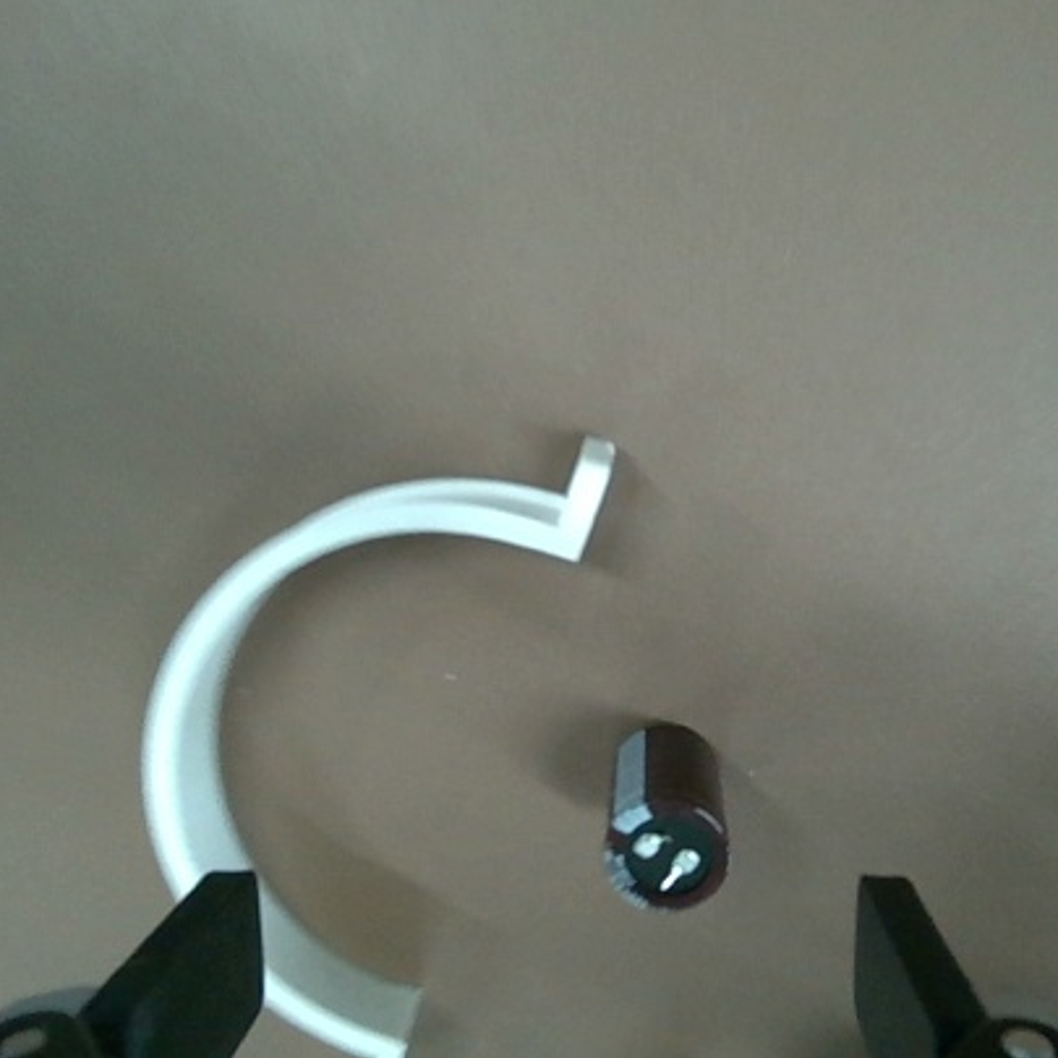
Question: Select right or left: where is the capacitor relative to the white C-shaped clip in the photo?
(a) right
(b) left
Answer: a

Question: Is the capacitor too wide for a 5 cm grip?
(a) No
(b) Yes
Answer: a

